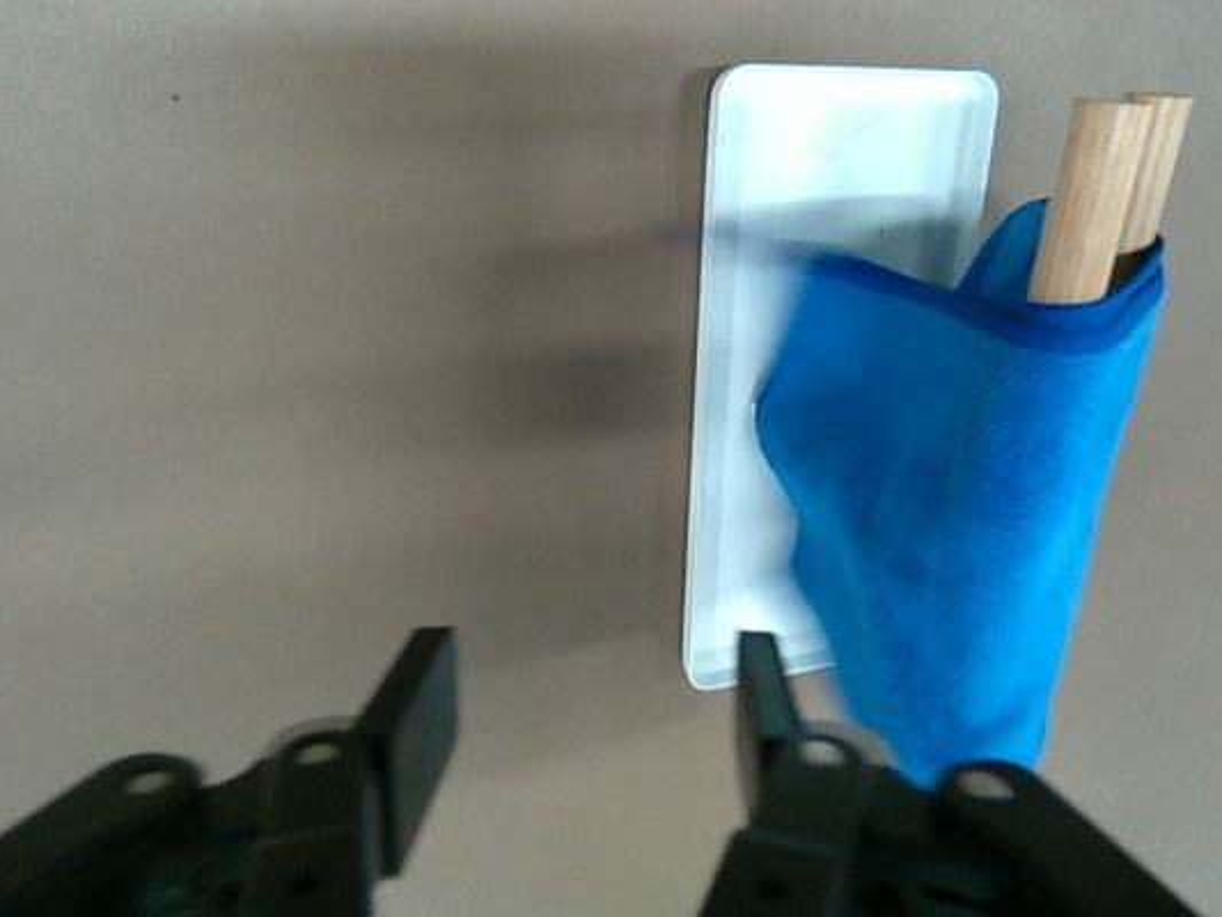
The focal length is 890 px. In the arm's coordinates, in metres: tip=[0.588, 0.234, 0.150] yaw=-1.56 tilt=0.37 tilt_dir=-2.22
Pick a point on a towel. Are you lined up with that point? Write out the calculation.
Towel: at (964, 507)
Where the gripper would land: (484, 428)
Offset right in the picture ≈ 0.099 m
Offset up in the picture ≈ 0.013 m (as if seen from straight overhead; perspective puts the point's pixel below the landing spot)
Picture right, in the arm's axes = (cos(yaw), sin(yaw)) = (cos(-1.56), sin(-1.56)) = (0.011, -1.000)
Picture up, in the arm's axes = (-sin(yaw), cos(yaw)) = (1.000, 0.011)
Move = offset right * picture right + offset up * picture up = 0.099 * (0.011, -1.000) + 0.013 * (1.000, 0.011) = (0.014, -0.099) m
New position = tip + move = (0.588, 0.234) + (0.014, -0.099) = (0.602, 0.135) m
Length of the move = sqrt(0.014^2 + (-0.099)^2) = 0.100 m
Lined up (within 0.02 m)? 0.100 >= 0.02, so no
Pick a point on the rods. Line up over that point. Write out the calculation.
Rods: at (1101, 186)
Where the gripper would land: (484, 428)
Offset right in the picture ≈ 0.114 m
Offset up in the picture ≈ 0.089 m
Picture right, in the arm's axes = (cos(yaw), sin(yaw)) = (cos(-1.56), sin(-1.56)) = (0.011, -1.000)
Picture up, in the arm's axes = (-sin(yaw), cos(yaw)) = (1.000, 0.011)
Move = offset right * picture right + offset up * picture up = 0.114 * (0.011, -1.000) + 0.089 * (1.000, 0.011) = (0.090, -0.113) m
New position = tip + move = (0.588, 0.234) + (0.090, -0.113) = (0.678, 0.121) m
Length of the move = sqrt(0.090^2 + (-0.113)^2) = 0.144 m
Lined up before the move (within 0.02 m)? 0.144 >= 0.02, so no
